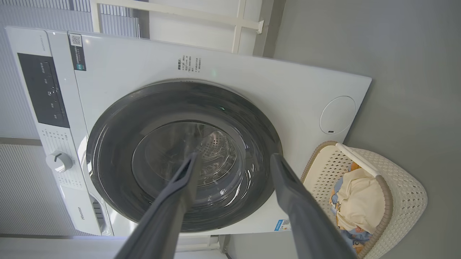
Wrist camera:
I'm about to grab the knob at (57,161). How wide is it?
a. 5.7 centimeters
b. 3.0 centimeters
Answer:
a
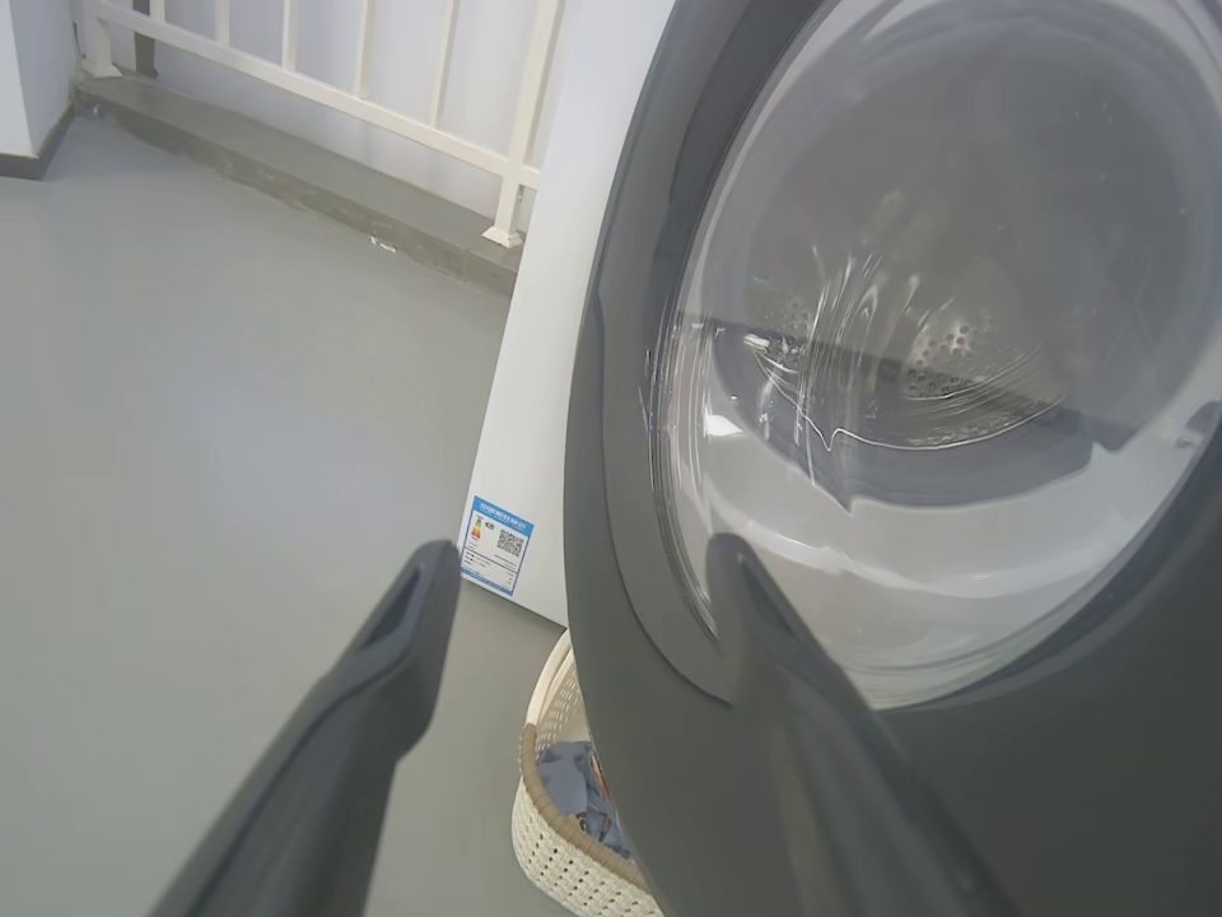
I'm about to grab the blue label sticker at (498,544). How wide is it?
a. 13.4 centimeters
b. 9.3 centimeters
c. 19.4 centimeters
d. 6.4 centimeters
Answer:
d
